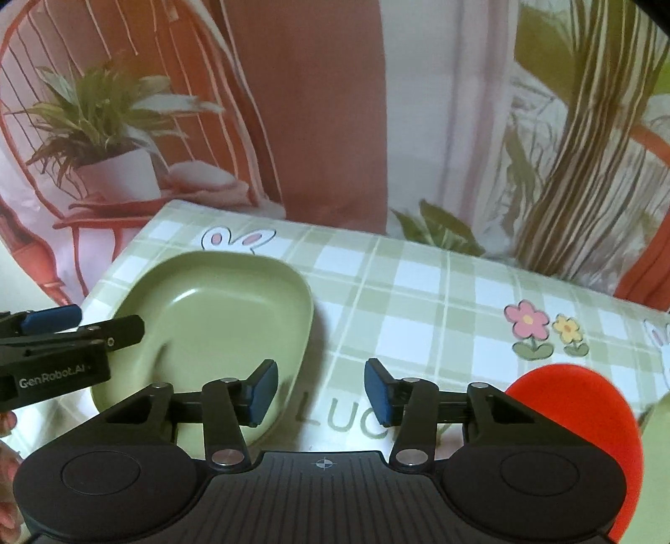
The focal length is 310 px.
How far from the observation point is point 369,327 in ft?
0.71

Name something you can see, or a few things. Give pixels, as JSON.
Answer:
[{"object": "red round dish", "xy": [586, 423]}]

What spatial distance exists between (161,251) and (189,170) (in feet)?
0.33

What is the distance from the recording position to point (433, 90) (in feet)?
0.61

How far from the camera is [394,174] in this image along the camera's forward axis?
26.3 centimetres

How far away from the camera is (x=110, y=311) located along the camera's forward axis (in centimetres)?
25.2

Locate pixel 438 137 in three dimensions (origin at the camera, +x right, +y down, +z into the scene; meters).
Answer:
(0.095, -0.124, 0.218)

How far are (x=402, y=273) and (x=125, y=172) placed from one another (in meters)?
0.35

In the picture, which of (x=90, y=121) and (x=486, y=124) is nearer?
(x=486, y=124)

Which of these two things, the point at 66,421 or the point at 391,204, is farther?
the point at 391,204

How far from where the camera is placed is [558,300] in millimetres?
216

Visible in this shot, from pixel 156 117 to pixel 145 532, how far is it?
337mm

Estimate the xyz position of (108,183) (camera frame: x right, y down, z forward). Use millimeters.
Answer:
(-292, -150, 347)

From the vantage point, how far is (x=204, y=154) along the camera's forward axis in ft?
0.97

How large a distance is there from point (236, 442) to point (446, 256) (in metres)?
0.25

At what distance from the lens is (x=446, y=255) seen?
0.857 feet

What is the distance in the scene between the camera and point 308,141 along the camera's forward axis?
25.8 centimetres

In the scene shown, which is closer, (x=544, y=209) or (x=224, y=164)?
(x=544, y=209)
